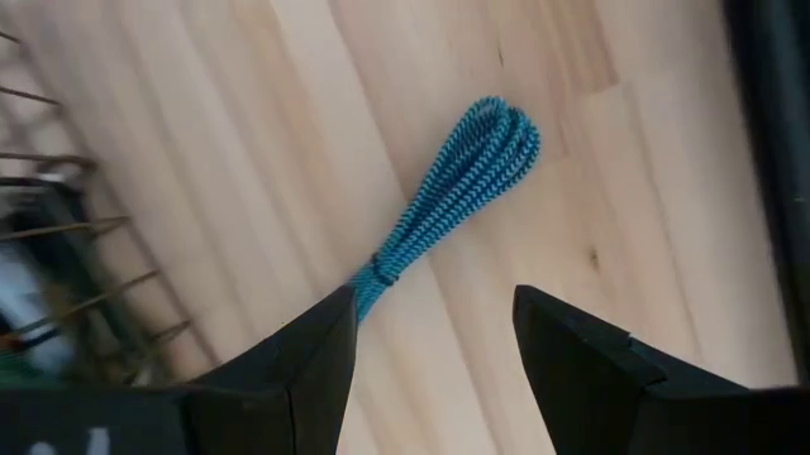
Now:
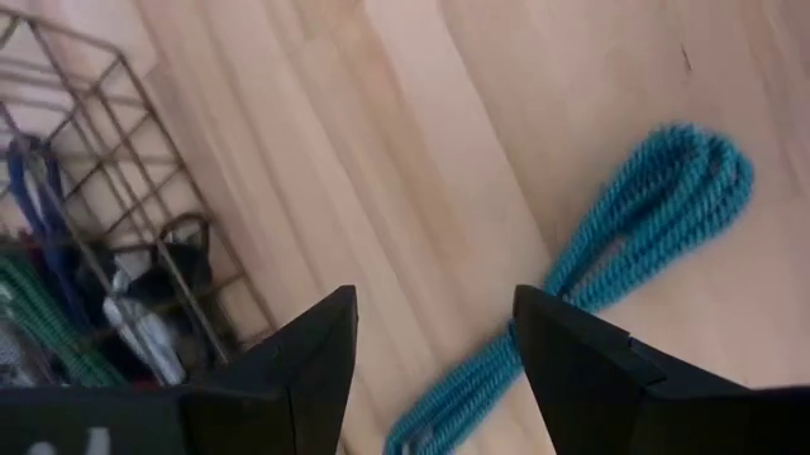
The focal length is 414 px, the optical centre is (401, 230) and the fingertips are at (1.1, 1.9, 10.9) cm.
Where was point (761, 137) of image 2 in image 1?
[545, 111]
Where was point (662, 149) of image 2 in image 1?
[479, 118]
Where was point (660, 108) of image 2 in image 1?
[481, 86]
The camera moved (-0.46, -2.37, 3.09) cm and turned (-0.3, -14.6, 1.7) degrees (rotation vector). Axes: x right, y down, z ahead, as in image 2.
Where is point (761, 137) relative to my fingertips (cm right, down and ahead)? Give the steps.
In image 1: (545, 111)
Lens distortion: small
With the camera's turn undone = (545, 111) rotated by (0.3, 14.6, -1.7) degrees = (674, 86)
Shift in x = 674 - 761 = -87 px
Pixels from centre = 674 - 401 = 273 px
Depth = (focal length · move right - pixels from centre · move ahead) / shift = (414 · (-0.46) - 273 · 3.09) / (-87) = (-190.44 - 843.57) / (-87) = -1034.01 / (-87) = 11.9 cm
Right of the camera = (x - centre x) · depth / focal length = (761 - 401) · 11.9 / 414 = 10.3 cm
Down from the camera = (y - centre y) · depth / focal length = (137 - 230) · 11.9 / 414 = -2.7 cm
From the fingertips = (right, down, depth) - fingertips = (10.3, -2.7, 11.9) - (1.1, 1.9, 10.9) = (9.2, -4.6, 1.0) cm
Between the fingers? no
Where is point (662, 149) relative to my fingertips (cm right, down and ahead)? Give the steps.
In image 1: (479, 118)
Lens distortion: small
With the camera's turn undone = (479, 118) rotated by (0.3, 14.6, -1.7) degrees = (593, 102)
Shift in x = 593 - 662 = -69 px
Pixels from centre = 593 - 401 = 192 px
Depth = (focal length · move right - pixels from centre · move ahead) / shift = (414 · (-0.46) - 192 · 3.09) / (-69) = (-190.44 - 593.28) / (-69) = -783.72 / (-69) = 11.4 cm
Right of the camera = (x - centre x) · depth / focal length = (662 - 401) · 11.4 / 414 = 7.2 cm
Down from the camera = (y - centre y) · depth / focal length = (149 - 230) · 11.4 / 414 = -2.2 cm
From the fingertips = (right, down, depth) - fingertips = (7.2, -2.2, 11.4) - (1.1, 1.9, 10.9) = (6.1, -4.1, 0.5) cm
Between the fingers? no
